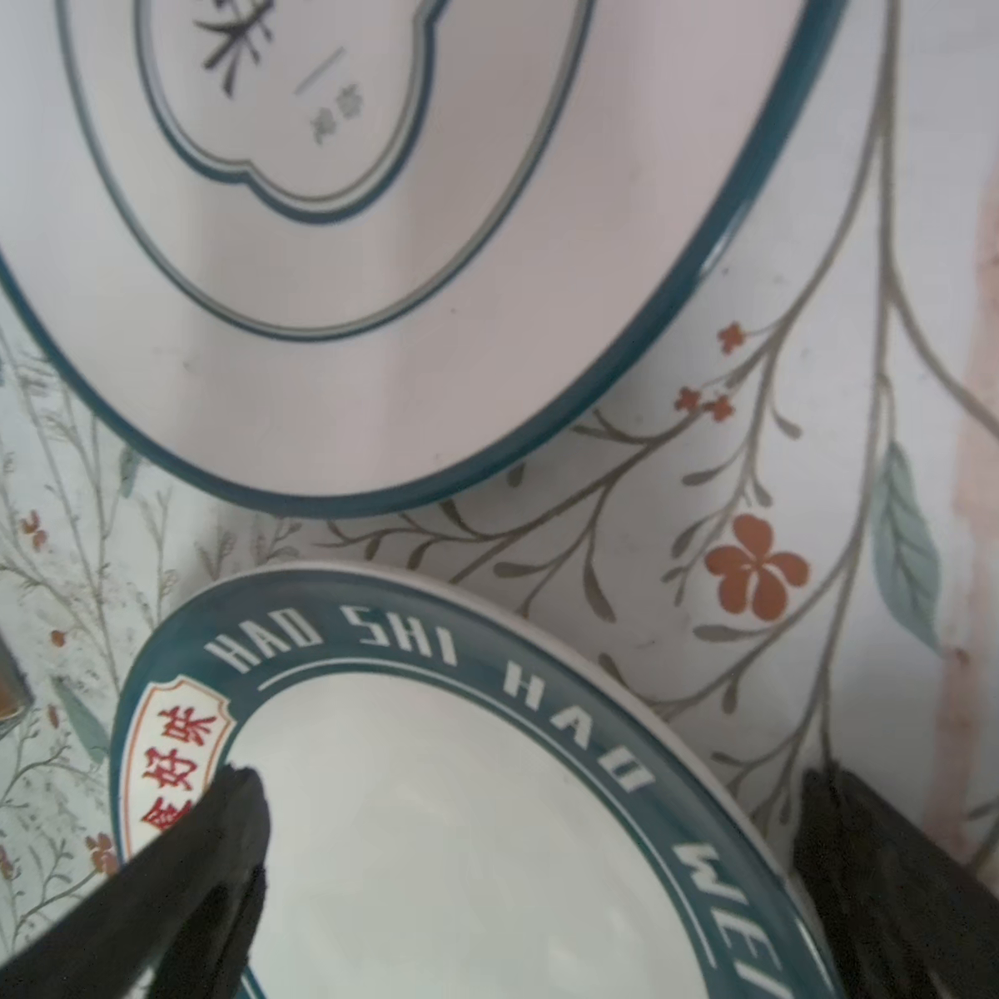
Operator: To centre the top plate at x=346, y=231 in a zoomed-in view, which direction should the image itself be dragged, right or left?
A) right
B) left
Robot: A
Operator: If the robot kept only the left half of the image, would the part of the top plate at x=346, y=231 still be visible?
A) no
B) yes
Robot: B
